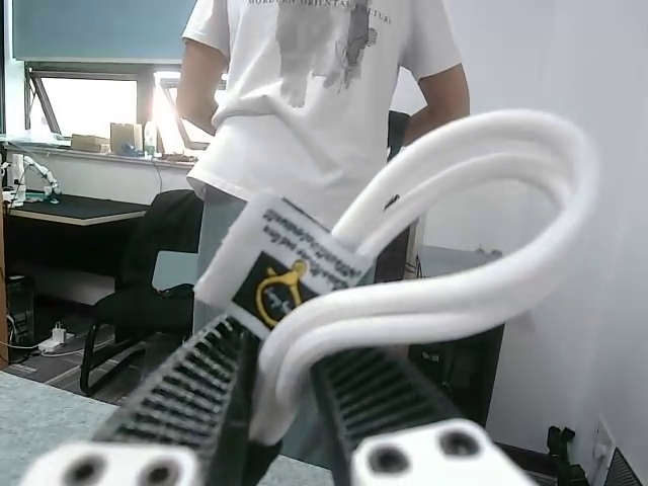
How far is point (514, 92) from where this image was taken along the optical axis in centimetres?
155.3

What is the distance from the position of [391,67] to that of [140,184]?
1808 mm

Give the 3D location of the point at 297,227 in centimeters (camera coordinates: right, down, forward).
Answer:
(-0.5, -0.2, 10.4)

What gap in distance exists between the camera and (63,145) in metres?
2.441

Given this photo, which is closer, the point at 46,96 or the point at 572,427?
the point at 572,427

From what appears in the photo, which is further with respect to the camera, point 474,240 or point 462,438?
point 474,240

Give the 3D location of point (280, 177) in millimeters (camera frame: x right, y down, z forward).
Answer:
(-60, -99, 752)

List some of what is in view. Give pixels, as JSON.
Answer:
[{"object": "single white strap", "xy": [506, 129]}]

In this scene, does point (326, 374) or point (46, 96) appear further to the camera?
point (46, 96)

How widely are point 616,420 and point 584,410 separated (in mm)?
214

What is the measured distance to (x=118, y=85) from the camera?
236.6 centimetres

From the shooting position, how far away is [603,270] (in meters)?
1.418

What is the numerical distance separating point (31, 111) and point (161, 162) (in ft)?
3.242

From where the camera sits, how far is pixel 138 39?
2.238 metres

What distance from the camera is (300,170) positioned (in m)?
0.753

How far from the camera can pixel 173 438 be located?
0.276 feet

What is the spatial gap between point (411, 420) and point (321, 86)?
70.6 cm

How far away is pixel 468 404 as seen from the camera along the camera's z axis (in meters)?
1.496
